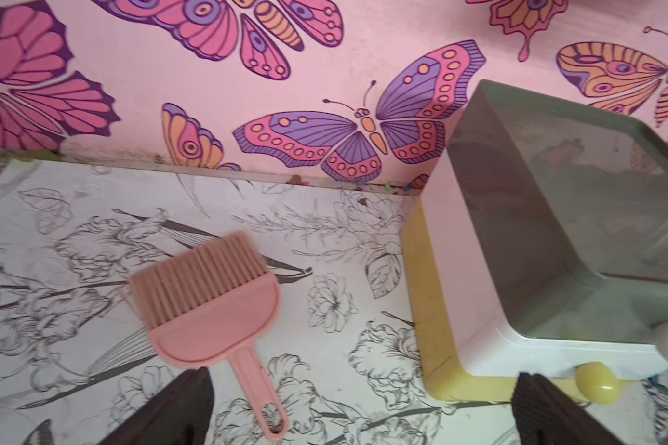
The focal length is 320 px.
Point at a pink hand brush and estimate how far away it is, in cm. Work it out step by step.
Location: (207, 297)
Edges: (189, 252), (255, 416)
Span in the image = sqrt((255 - 189)^2 + (416 - 252)^2) = 177 px
Real span: about 16.7 cm
Depth = focal length * real span / span in the image = 320 * 16.7 / 177 = 30.2 cm
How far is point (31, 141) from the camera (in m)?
0.401
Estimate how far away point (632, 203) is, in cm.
23.0
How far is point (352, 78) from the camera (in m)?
0.400
